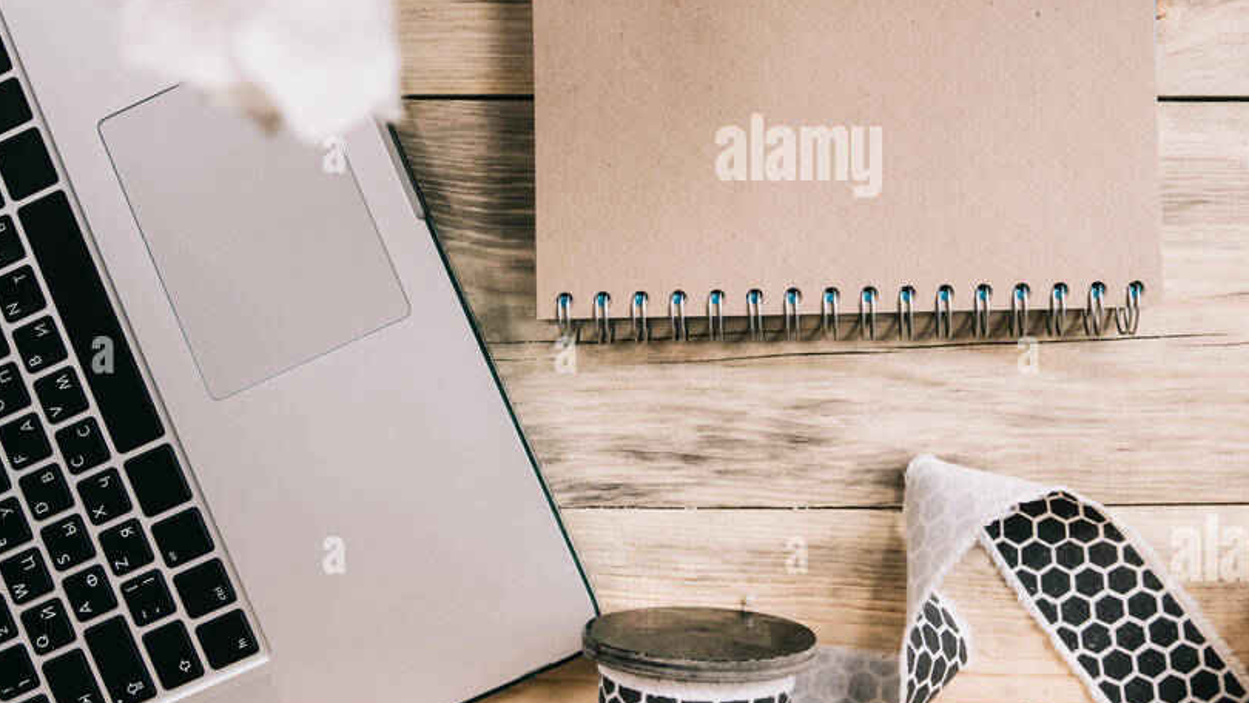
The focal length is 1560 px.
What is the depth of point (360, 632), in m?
0.52
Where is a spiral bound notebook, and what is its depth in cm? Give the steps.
Pixel: (845, 96)
Edges: (538, 102), (1152, 90)
Apparent span = √((1152 - 538)² + (102 - 90)²) = 614 px
True span ≈ 21.5 cm
Distance = focal length × true span / apparent span = 1560 × 21.5 / 614 = 54.6 cm
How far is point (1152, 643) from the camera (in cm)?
54.9
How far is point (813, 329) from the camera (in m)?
0.56
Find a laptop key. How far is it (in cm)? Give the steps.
Pixel: (90, 322)
Edges: (37, 198), (142, 446)
Apparent span = √((142 - 37)² + (446 - 198)²) = 269 px
True span ≈ 8.9 cm
Distance = focal length × true span / apparent span = 1560 × 8.9 / 269 = 51.6 cm
